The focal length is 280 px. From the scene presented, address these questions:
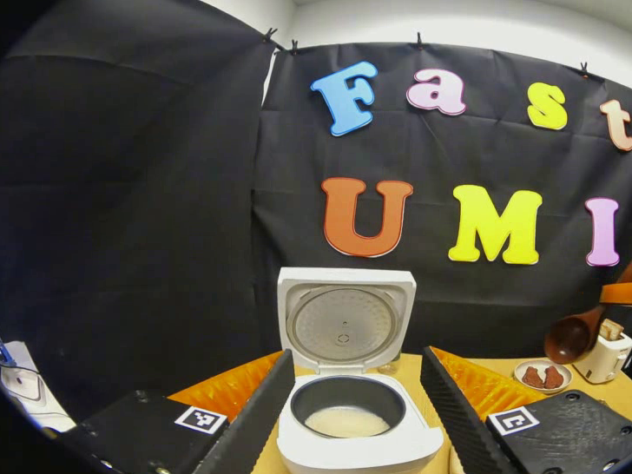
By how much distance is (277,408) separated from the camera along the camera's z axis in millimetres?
111

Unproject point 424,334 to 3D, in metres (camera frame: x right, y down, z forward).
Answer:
(0.358, 0.384, 0.838)

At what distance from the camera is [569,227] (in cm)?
63.8

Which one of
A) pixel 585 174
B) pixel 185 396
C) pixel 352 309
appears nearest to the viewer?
pixel 185 396

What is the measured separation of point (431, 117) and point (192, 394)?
38.94 inches

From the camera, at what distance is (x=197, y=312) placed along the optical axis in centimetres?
82.6

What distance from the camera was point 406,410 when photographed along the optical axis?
348mm

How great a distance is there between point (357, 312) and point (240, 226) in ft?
2.11

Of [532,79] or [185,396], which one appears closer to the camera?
[185,396]

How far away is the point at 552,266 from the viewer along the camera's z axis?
67.1 cm

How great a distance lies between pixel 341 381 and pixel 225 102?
0.97 m

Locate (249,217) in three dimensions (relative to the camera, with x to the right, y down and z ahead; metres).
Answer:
(-0.245, -0.079, 0.991)

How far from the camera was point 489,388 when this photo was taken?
8.2 cm

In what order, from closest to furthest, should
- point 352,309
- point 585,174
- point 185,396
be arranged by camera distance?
point 185,396
point 352,309
point 585,174

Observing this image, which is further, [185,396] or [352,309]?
[352,309]

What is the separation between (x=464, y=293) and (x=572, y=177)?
61.6cm

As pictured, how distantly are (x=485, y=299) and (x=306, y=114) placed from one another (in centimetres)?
97.9

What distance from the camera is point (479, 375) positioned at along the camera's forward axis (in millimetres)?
94

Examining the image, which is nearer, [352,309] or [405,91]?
[352,309]

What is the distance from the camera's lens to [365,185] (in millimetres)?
894

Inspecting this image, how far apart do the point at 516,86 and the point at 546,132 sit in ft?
0.75

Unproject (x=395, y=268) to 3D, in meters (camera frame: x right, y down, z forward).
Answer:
(0.258, 0.119, 0.876)

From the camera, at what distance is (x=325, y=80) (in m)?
0.90
